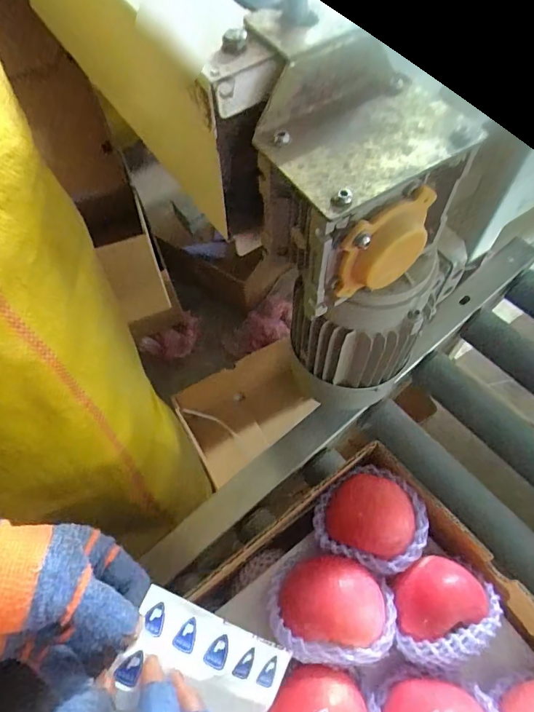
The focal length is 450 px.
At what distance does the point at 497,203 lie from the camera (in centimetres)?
63.3

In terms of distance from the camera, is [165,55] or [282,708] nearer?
[282,708]

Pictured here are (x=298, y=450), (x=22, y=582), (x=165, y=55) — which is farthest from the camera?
(x=298, y=450)

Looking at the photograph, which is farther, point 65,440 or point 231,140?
point 65,440

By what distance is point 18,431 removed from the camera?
1.298ft

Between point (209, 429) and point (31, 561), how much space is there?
0.893 m

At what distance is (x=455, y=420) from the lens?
26.52 inches

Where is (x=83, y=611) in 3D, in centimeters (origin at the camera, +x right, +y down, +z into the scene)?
(-9.0, 12.5, 22.0)

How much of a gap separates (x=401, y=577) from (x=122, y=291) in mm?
641

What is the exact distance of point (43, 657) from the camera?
9.45 inches

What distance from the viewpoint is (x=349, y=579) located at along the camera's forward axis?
373 millimetres

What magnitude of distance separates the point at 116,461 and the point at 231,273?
0.823 metres

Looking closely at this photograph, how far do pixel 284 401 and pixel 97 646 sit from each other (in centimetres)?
88.8

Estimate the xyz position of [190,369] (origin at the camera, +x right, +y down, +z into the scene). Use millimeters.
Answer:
(-210, 37, 1240)

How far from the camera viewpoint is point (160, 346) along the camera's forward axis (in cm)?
122.0

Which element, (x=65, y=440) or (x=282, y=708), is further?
(x=65, y=440)

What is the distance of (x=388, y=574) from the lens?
1.280 ft

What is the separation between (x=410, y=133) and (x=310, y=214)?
7.8cm

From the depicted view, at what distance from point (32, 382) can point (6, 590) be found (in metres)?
0.187

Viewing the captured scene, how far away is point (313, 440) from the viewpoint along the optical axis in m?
0.618

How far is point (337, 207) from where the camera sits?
0.242 meters

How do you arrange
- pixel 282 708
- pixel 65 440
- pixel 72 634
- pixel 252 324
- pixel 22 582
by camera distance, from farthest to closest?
pixel 252 324
pixel 65 440
pixel 282 708
pixel 72 634
pixel 22 582

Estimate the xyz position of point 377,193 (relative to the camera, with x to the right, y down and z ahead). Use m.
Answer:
(0.062, -0.091, 0.250)
